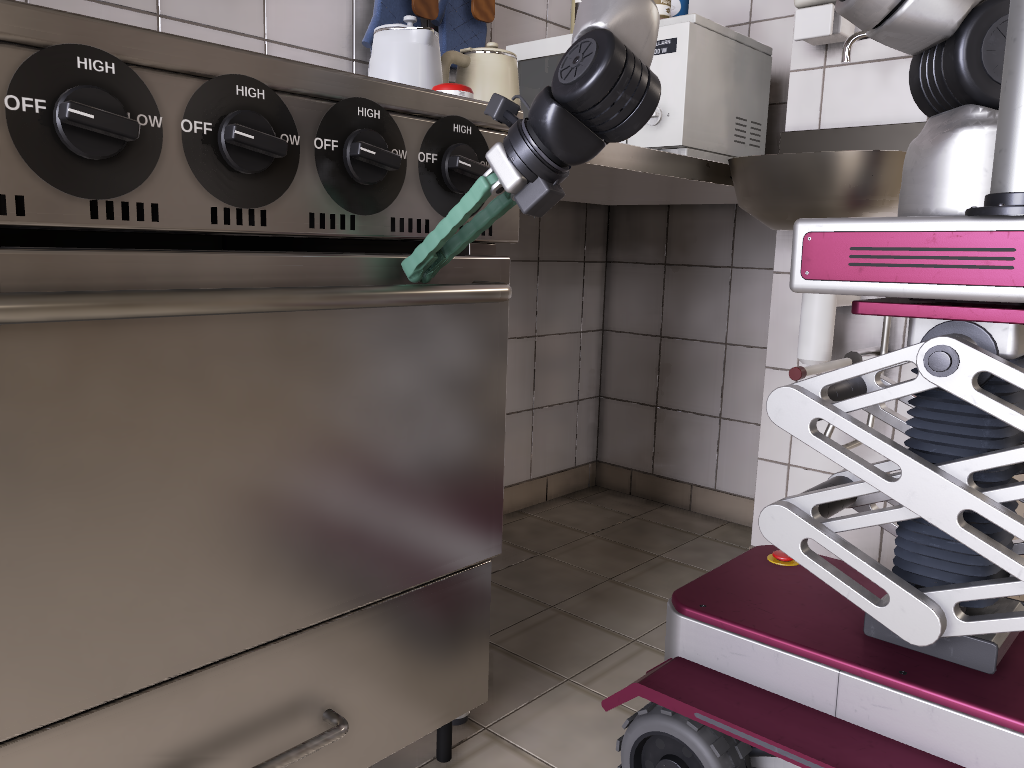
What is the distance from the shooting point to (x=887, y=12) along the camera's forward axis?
86.8 cm

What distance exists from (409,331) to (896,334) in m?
1.07

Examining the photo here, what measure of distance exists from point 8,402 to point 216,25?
3.483ft

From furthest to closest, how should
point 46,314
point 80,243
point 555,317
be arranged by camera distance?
point 555,317 → point 80,243 → point 46,314

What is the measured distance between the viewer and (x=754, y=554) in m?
1.25

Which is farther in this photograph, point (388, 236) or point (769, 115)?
point (769, 115)

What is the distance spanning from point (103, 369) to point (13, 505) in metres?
0.12

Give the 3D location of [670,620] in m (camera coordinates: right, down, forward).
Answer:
(0.209, 0.312, 1.078)

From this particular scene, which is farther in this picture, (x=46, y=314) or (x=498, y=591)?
(x=498, y=591)

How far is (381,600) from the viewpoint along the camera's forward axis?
944 mm

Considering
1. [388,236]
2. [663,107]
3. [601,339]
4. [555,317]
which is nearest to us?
[388,236]

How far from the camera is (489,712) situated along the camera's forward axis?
1.27m

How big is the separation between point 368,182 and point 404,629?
0.52 meters

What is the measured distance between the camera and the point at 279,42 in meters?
1.54

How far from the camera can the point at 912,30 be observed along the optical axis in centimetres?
87.0

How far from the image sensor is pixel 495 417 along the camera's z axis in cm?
101.6

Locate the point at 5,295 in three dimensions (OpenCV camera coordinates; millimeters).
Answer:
(-342, -60, 552)

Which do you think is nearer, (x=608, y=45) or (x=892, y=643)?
(x=608, y=45)

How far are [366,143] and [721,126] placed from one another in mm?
1122

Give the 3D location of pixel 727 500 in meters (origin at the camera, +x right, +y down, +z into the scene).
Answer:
(0.580, 0.314, 2.201)

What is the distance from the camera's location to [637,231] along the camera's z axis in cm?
230.6

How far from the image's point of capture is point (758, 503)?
5.850 feet

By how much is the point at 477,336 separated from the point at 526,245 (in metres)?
1.19
